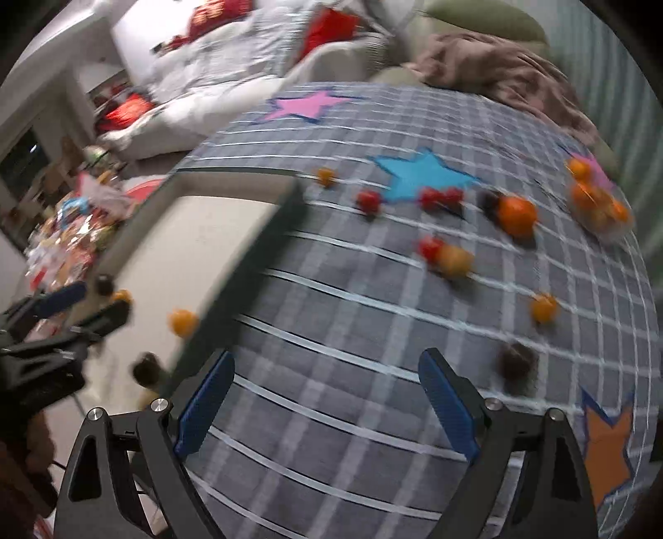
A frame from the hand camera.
[INFO] closest between the spot at pixel (272,500) and the spot at pixel (449,158): spot at pixel (272,500)
[INFO] shallower of the spot at pixel (409,202) and the spot at pixel (433,376): spot at pixel (433,376)
[INFO] camera-to-spot at pixel (194,399) distance (cm): 7.3
[INFO] nearer to lens (the spot at pixel (324,398) / the spot at pixel (122,198)): spot at pixel (324,398)
[INFO] straight-line distance the spot at pixel (409,202) to the spot at pixel (272,500) (cm): 26.2
